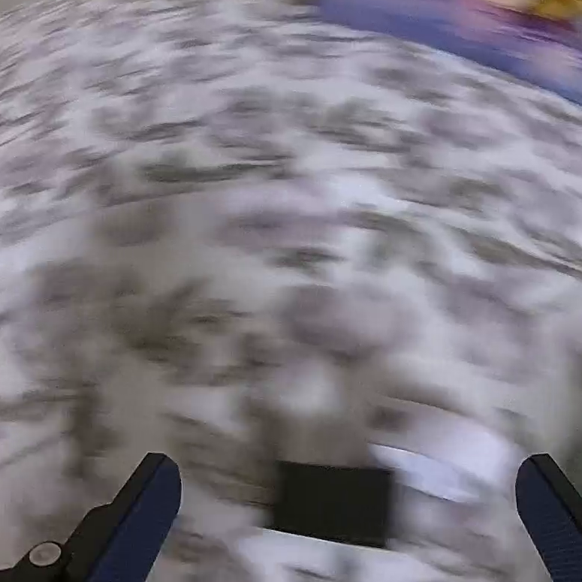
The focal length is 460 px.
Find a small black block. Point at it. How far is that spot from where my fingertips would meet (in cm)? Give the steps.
Where the fingertips would meet: pixel (344, 453), depth ≈ 13.1 cm
Small black block: pixel (334, 505), depth ≈ 15.6 cm
Forward = object depth - fingertip depth = 15.6 - 13.1 = 2.5 cm
Right of the fingertips ≈ -0.3 cm
Down from the fingertips ≈ 2.6 cm
Total distance = √(forward² + right² + down²) = √(2.5² + (-0.3)² + 2.6²) = 3.6 cm
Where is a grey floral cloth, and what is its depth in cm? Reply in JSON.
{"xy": [197, 239], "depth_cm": 24.5}
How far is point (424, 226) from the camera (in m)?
0.26
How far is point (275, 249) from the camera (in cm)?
24.6
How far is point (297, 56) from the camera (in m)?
0.33
